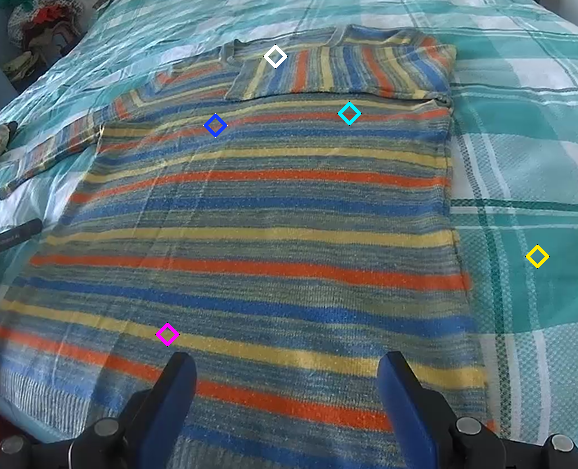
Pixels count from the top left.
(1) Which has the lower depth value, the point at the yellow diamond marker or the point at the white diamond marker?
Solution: The point at the yellow diamond marker.
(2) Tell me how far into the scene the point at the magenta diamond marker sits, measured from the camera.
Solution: 18.5 cm.
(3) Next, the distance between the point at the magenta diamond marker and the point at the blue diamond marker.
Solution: 21.5 cm.
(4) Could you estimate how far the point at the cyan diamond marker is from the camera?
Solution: 28.7 cm.
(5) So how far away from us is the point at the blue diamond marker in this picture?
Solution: 32.3 cm.
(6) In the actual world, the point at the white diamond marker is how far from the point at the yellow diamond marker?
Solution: 37.1 cm.
